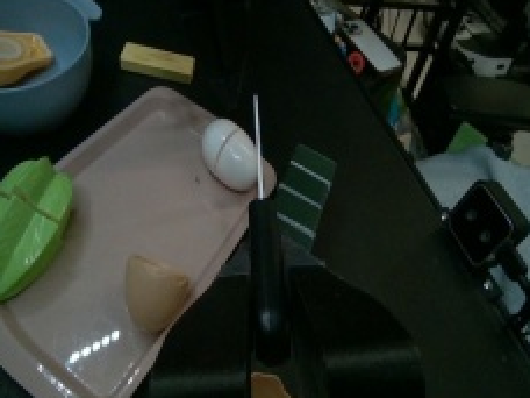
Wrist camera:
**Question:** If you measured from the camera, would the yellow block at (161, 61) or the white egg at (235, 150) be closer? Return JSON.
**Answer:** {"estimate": "white egg"}

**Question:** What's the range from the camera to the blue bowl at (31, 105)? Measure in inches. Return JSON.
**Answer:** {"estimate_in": 12.9}

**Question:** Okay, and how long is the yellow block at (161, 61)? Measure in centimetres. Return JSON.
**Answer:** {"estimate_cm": 8.5}

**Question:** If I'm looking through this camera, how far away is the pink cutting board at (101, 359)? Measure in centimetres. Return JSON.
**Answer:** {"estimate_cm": 26.4}

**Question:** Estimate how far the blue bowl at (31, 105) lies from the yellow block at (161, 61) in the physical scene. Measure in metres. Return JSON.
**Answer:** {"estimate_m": 0.161}

